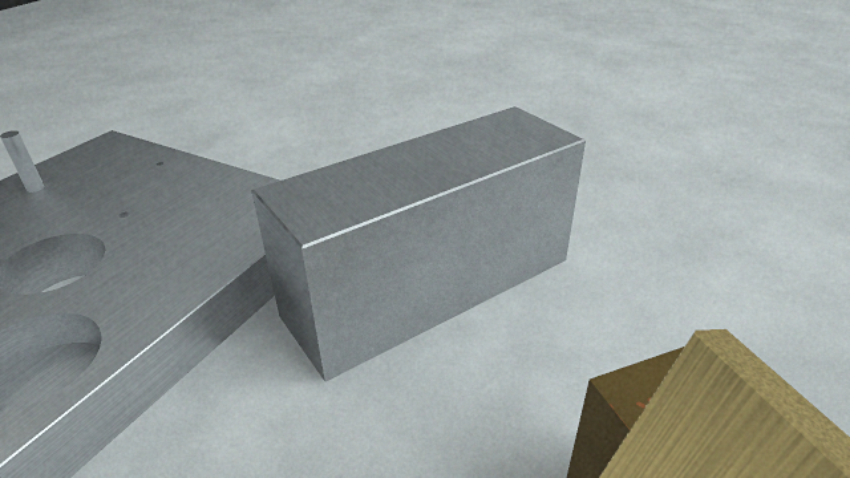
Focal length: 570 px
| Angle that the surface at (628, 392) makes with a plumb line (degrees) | 90 |
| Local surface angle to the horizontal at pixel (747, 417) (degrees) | 72 |
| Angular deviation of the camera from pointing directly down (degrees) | 54 |
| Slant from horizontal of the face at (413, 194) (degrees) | 0 |
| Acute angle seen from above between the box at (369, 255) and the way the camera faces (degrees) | 56 |
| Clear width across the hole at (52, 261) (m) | 0.046 |
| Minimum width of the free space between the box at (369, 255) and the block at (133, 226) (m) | 0.013 |
